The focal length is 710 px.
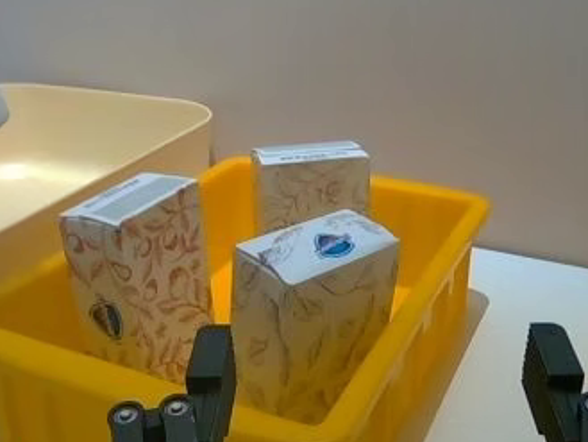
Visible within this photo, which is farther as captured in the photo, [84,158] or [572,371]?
[84,158]

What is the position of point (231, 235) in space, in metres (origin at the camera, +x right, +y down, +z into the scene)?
(-0.042, 0.009, 0.481)

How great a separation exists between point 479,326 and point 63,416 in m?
0.24

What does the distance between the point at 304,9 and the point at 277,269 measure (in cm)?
30.3

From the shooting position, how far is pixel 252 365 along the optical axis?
0.29 metres

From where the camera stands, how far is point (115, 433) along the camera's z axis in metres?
0.15

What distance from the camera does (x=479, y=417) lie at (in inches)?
13.62

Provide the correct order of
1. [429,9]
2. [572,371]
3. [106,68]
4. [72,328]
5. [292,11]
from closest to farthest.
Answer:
1. [572,371]
2. [72,328]
3. [429,9]
4. [292,11]
5. [106,68]

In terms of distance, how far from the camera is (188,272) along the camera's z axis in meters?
0.35

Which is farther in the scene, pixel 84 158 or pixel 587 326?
pixel 84 158

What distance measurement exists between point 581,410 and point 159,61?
509mm

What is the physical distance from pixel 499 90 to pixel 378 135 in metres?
0.10

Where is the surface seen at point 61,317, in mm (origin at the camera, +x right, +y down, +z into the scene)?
(-111, 46, 346)

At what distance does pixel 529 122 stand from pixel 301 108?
17.4cm

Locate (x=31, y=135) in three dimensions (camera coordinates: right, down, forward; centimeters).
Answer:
(-23.9, -7.9, 65.5)

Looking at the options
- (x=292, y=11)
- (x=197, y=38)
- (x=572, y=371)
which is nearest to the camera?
(x=572, y=371)

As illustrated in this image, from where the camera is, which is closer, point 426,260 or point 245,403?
point 245,403

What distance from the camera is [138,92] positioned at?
61.2 centimetres

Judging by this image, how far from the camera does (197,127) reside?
0.52 meters

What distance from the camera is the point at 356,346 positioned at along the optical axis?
0.982 feet

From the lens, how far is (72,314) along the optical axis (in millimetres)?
353

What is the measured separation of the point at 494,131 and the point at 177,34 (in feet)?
0.87

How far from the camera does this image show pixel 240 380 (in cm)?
30.2
